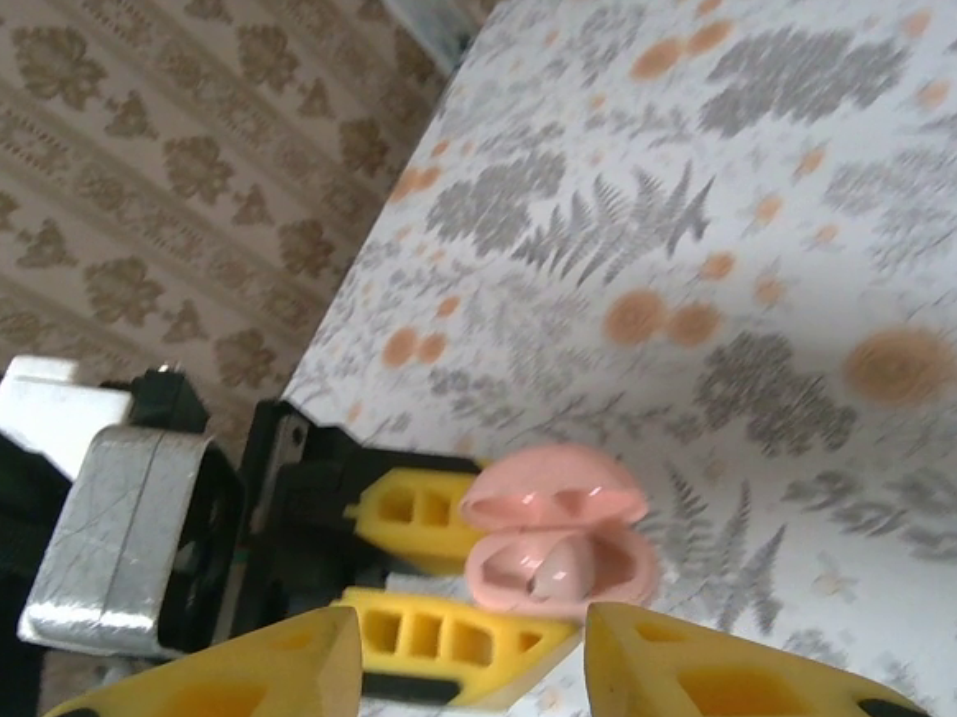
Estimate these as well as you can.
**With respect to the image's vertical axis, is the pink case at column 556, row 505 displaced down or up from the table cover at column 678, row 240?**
Down.

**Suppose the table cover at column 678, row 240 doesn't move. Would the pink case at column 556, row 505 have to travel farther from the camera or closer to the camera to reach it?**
Farther.

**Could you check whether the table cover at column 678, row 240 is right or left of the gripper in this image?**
Right.

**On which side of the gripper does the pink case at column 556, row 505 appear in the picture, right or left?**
Right.

